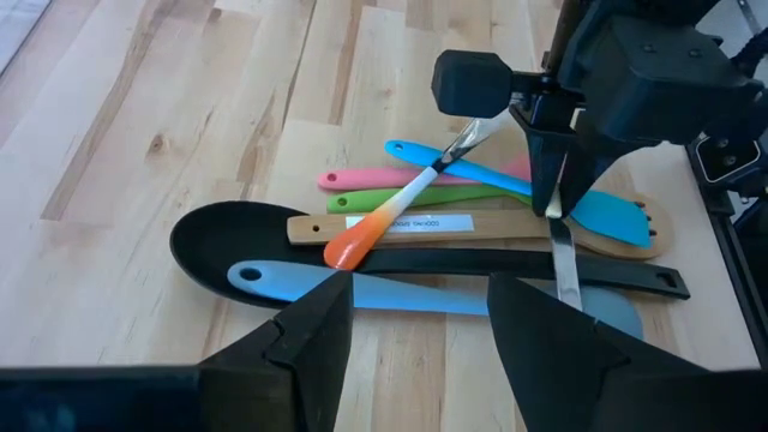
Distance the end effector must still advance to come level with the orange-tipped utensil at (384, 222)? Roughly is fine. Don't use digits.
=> Fifteen centimetres.
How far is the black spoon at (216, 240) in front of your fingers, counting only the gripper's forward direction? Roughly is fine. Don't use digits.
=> Twelve centimetres.
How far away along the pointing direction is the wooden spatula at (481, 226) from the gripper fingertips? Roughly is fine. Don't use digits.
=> Seventeen centimetres.
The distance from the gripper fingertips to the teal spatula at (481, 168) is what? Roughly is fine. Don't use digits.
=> Twenty-one centimetres.
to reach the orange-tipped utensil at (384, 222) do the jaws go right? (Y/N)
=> N.
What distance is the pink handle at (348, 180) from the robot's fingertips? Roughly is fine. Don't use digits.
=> Nineteen centimetres.
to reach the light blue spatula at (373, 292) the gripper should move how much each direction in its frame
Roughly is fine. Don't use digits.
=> Left by two centimetres, then down by seven centimetres, then forward by twelve centimetres.
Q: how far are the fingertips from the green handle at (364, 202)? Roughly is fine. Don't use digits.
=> Eighteen centimetres.
